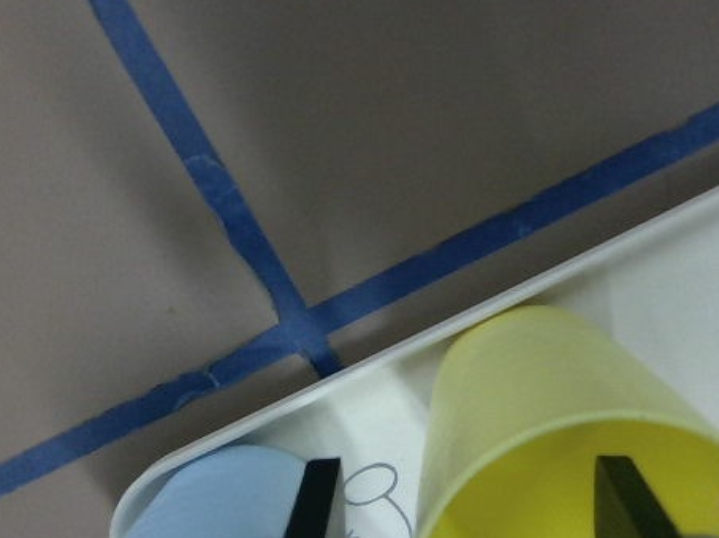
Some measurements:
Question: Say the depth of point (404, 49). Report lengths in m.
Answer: about 0.200 m

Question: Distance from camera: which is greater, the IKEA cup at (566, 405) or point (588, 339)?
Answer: point (588, 339)

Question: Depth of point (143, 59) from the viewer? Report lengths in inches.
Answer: about 8.0 in

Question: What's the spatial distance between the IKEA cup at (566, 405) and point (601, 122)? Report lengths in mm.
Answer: about 95 mm

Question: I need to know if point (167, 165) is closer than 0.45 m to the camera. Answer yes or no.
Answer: yes

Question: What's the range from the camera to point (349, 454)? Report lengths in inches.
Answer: about 9.2 in

